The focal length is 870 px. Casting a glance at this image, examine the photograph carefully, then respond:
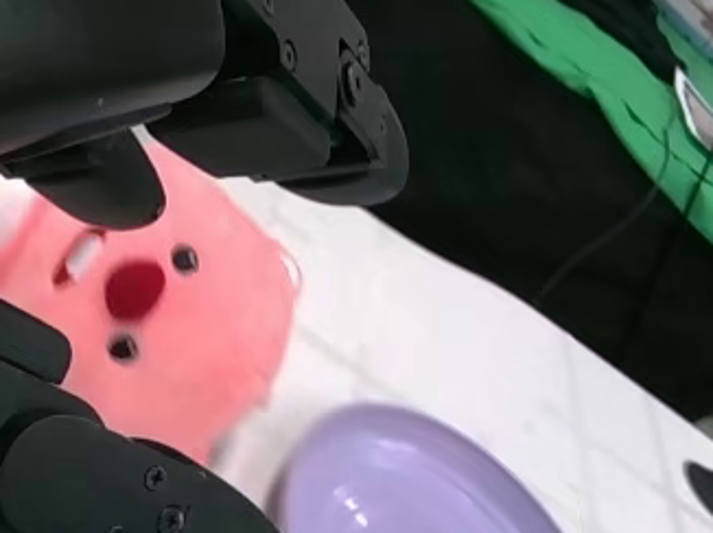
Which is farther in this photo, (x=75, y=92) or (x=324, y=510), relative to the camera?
(x=324, y=510)

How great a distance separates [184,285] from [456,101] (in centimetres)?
64.9

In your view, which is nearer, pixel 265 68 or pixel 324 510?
pixel 265 68

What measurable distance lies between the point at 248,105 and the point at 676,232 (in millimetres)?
911

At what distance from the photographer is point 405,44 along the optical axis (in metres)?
0.865

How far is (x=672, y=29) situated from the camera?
1388mm

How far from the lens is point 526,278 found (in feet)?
3.282

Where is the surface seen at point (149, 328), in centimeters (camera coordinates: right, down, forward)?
(-6.9, 2.1, 28.4)

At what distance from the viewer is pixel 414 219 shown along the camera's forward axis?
0.965 m

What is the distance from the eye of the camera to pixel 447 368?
57.1 centimetres

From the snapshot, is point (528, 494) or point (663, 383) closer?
point (528, 494)

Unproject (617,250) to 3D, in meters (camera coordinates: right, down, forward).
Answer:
(0.277, -0.016, 0.978)

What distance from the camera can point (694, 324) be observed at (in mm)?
1020

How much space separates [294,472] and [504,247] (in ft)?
2.079

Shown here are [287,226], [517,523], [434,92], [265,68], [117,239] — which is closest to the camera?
[265,68]

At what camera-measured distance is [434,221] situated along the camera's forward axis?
967 mm

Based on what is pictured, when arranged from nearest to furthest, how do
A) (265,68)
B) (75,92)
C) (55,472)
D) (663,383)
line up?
(75,92) → (55,472) → (265,68) → (663,383)

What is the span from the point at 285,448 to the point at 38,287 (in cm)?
18.2

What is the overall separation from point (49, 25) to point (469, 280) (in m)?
0.619

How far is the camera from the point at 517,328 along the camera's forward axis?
0.677 meters

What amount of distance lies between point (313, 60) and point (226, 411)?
0.214 meters

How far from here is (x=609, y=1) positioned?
1173mm

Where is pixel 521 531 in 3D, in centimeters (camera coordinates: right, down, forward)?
(8.8, 14.3, 47.4)
